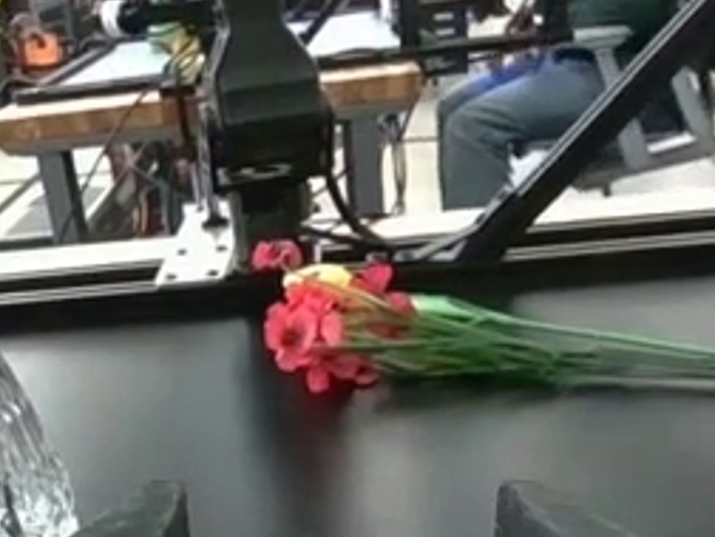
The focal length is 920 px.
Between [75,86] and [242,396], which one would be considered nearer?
[242,396]

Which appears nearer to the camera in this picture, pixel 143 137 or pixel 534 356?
pixel 534 356

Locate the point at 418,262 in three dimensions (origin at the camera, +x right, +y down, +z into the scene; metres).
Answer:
(0.041, -0.002, 0.649)

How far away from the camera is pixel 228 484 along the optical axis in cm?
42.9

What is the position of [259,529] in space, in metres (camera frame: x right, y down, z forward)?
(-0.043, 0.115, 0.395)

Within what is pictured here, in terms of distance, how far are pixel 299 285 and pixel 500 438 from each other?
0.15m

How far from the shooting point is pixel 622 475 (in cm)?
41.6

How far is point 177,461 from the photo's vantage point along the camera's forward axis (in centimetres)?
45.2

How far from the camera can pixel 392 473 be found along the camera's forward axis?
0.43 metres

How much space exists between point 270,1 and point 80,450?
11.54 inches

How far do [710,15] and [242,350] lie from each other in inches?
13.84

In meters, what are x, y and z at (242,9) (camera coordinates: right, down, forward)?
(-0.071, -0.156, 0.574)

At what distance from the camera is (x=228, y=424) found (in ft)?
1.59

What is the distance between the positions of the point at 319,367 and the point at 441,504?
12.9cm

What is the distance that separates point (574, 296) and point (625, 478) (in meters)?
0.21

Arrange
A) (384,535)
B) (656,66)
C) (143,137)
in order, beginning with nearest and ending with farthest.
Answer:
1. (384,535)
2. (656,66)
3. (143,137)

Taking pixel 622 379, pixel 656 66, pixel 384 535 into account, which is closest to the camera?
pixel 384 535

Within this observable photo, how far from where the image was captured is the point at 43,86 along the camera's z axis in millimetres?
1839

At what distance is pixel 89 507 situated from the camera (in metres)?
0.42

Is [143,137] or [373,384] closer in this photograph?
[373,384]

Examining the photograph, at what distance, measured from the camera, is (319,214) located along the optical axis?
676mm

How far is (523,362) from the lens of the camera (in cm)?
51.3

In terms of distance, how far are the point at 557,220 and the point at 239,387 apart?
292 millimetres
